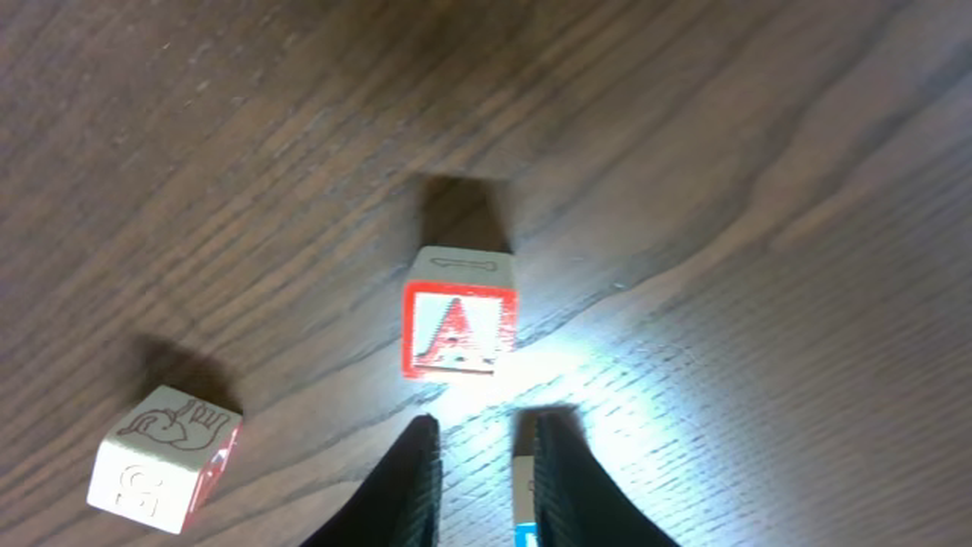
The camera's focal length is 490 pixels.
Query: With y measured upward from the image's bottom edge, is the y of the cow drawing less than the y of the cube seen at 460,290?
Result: yes
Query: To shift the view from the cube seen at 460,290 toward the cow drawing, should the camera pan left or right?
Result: left
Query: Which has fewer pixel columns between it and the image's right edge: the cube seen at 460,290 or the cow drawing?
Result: the cube
